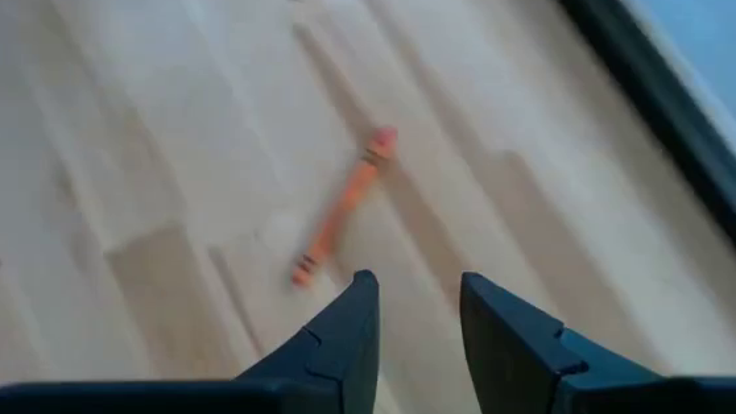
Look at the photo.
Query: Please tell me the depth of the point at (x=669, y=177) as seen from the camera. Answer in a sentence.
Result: The point at (x=669, y=177) has a depth from the camera of 21.9 centimeters.
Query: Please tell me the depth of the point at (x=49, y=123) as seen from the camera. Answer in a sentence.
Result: The point at (x=49, y=123) has a depth from the camera of 22.5 centimeters.
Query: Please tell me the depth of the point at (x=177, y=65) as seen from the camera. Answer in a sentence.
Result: The point at (x=177, y=65) has a depth from the camera of 23.3 centimeters.
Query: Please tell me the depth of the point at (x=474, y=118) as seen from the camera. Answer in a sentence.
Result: The point at (x=474, y=118) has a depth from the camera of 22.7 centimeters.
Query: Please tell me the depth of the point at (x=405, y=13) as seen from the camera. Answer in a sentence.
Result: The point at (x=405, y=13) has a depth from the camera of 24.1 centimeters.
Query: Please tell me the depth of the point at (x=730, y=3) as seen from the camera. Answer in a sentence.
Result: The point at (x=730, y=3) has a depth from the camera of 24.5 centimeters.
